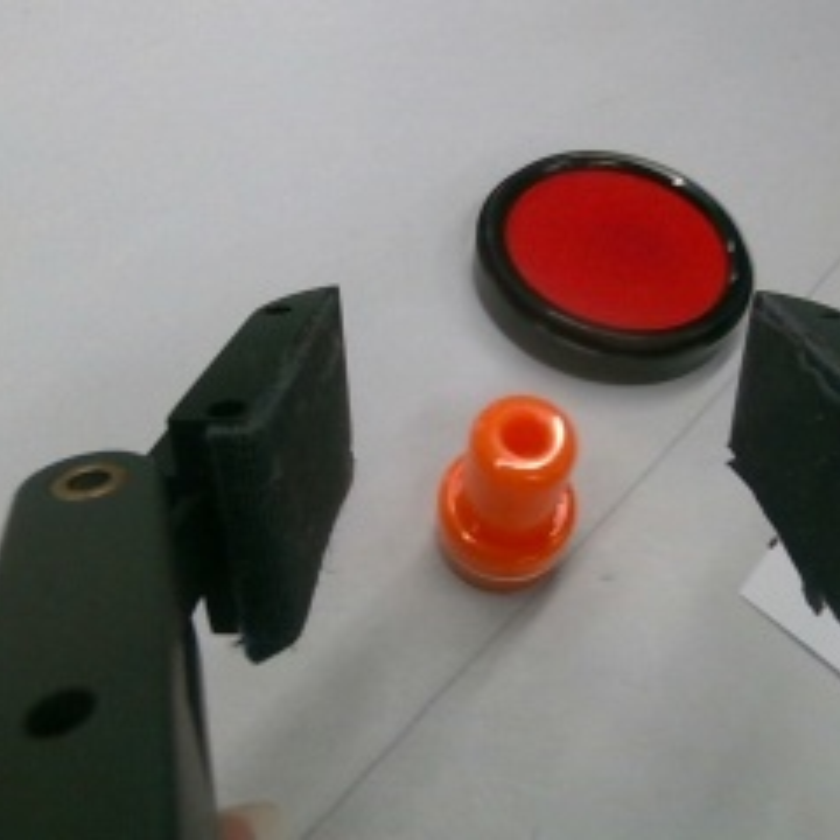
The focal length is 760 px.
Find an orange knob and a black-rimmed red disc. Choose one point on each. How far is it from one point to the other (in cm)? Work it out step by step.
Orange knob: at (505, 498), depth ≈ 12.4 cm
Black-rimmed red disc: at (614, 264), depth ≈ 18.1 cm
Gap across the image ≈ 5.7 cm
Depth gap = 18.1 − 12.4 = 5.7 cm
Straight-line distance = √(gap across the image² + depth gap²) = √(5.7² + 5.7²) = 8.1 cm
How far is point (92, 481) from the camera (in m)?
0.077
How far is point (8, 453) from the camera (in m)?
0.147
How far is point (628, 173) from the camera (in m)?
0.199
